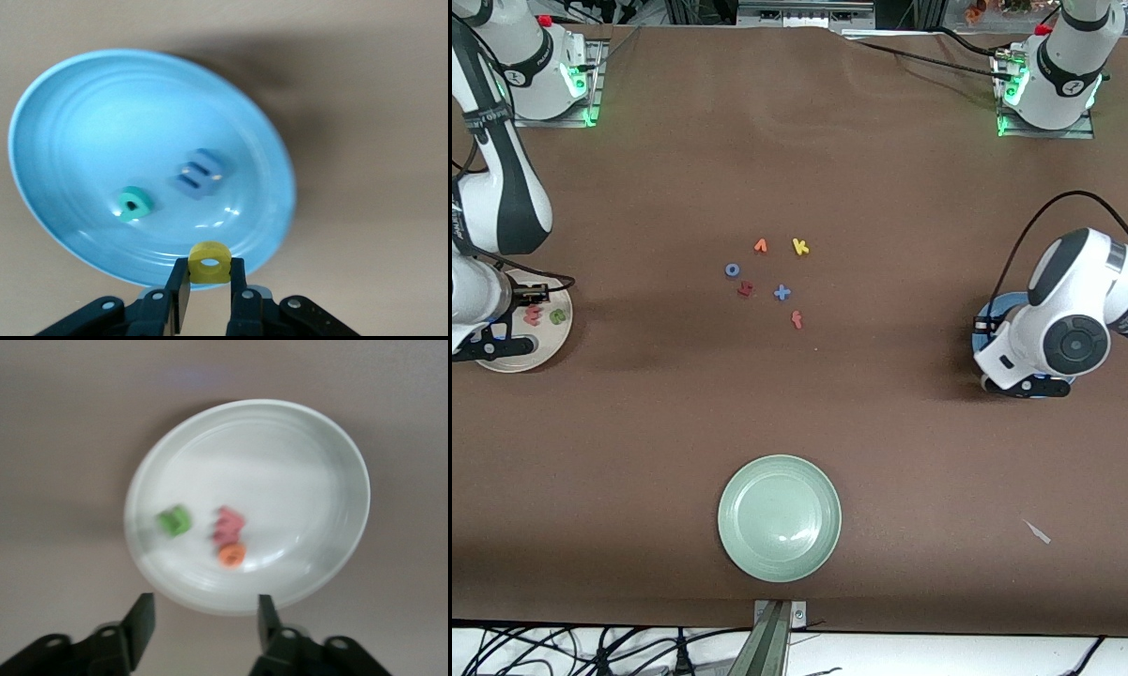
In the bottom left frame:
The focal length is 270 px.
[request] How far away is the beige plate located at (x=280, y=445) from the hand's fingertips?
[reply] 5.3 in
